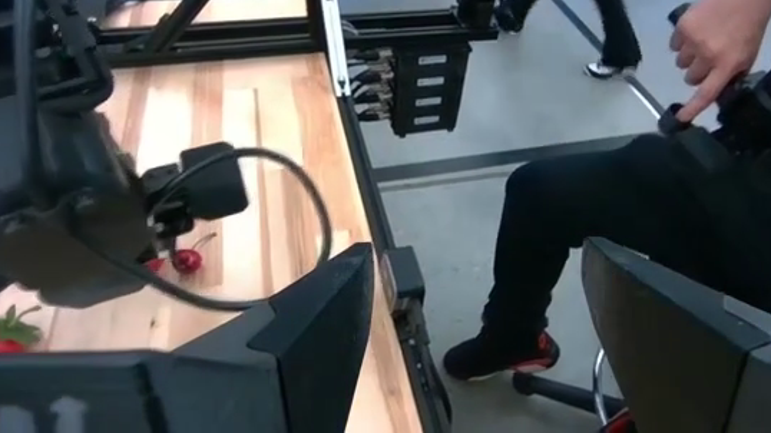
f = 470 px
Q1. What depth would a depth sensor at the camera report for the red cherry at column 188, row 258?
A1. The red cherry at column 188, row 258 sits about 0.418 meters away.

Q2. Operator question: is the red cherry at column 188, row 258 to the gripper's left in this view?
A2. Yes.

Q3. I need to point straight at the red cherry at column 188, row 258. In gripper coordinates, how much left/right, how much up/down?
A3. It's 0.233 meters left and 0.155 meters down.

